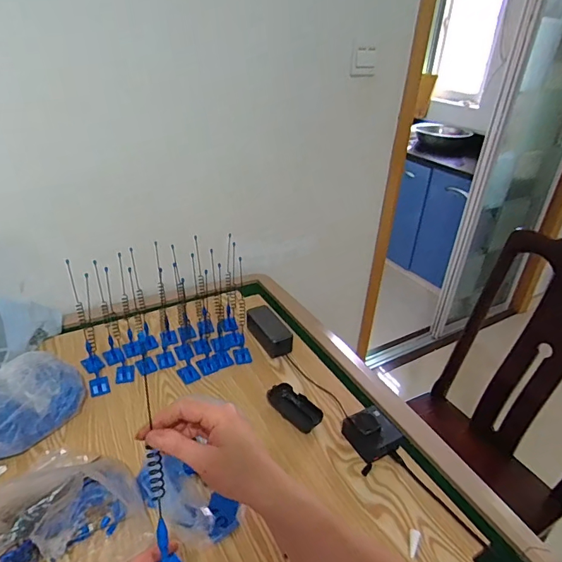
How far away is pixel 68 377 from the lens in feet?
2.468

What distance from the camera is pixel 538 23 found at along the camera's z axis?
1.548 metres

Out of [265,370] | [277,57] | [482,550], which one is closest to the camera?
[482,550]

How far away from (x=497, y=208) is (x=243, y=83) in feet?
4.738

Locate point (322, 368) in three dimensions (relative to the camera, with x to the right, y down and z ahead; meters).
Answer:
(0.087, 0.184, 0.890)

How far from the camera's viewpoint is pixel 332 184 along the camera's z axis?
1461mm

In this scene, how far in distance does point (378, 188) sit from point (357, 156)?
141 millimetres

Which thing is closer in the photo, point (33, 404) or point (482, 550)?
point (482, 550)

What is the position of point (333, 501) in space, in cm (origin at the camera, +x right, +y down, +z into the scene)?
(8.0, 33.4, 64.0)

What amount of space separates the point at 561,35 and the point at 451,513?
6.062ft

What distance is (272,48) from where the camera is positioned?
3.997 feet

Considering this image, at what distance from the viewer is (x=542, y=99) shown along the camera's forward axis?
1.839 meters

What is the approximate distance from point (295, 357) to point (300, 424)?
0.178m

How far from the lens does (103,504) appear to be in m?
0.614

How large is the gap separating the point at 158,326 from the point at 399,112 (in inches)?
37.66

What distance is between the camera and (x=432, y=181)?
244.0 centimetres

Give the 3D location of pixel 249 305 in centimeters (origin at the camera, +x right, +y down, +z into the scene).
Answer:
(-8.0, 6.2, 105.7)

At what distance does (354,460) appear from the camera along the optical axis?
711mm

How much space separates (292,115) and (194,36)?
35.8 cm

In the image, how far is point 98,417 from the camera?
756mm

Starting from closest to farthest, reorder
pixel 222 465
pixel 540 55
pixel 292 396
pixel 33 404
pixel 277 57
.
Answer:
pixel 222 465 < pixel 33 404 < pixel 292 396 < pixel 277 57 < pixel 540 55

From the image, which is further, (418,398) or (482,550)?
(418,398)

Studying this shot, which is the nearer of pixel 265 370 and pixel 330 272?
pixel 265 370
